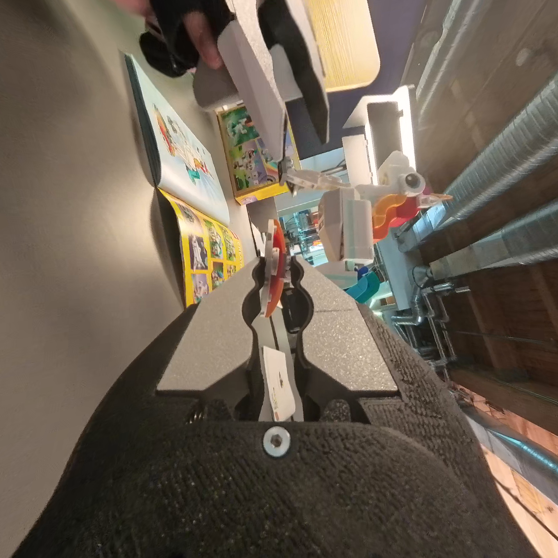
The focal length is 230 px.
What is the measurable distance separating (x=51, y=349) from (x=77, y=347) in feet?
0.035

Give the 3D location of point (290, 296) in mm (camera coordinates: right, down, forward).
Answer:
(104, 158, 2064)

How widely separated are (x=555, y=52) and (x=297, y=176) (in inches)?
142.53

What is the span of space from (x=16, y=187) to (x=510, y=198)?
4112 mm

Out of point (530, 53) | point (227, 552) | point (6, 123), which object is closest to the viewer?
point (227, 552)

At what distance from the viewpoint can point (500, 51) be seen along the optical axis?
2.297m

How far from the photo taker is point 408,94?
20.30 inches

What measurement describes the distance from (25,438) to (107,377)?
38 millimetres

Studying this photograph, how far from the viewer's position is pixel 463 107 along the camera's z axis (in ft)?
9.389

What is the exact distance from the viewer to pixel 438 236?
4.169 metres

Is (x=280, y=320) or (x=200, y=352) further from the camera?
(x=280, y=320)

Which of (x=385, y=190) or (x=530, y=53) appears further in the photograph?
(x=530, y=53)

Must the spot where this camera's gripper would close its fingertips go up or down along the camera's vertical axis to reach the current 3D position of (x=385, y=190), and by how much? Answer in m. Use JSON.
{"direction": "up", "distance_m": 0.049}

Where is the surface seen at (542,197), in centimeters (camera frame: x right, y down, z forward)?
(280.7, -87.2, 249.4)

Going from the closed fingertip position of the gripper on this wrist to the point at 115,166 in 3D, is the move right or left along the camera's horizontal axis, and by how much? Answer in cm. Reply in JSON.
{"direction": "left", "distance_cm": 11.6}

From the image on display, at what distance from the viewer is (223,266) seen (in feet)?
0.961

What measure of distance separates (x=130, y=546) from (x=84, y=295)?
0.392 feet

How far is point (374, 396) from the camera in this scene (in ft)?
0.207

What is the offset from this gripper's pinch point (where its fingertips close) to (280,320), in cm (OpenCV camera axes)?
(0.5, 12.7, 47.7)

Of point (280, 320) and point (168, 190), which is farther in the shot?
point (280, 320)

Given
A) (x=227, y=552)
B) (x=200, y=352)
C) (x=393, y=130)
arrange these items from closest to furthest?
(x=227, y=552) < (x=200, y=352) < (x=393, y=130)

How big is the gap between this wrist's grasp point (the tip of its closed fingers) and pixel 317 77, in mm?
137

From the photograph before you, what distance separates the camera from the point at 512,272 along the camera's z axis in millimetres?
3097

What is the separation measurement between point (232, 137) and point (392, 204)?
436 mm

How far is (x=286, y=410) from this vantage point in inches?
17.90

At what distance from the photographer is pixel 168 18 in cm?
12.7

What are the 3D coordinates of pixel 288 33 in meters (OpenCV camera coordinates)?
(0.006, -0.168, 0.160)
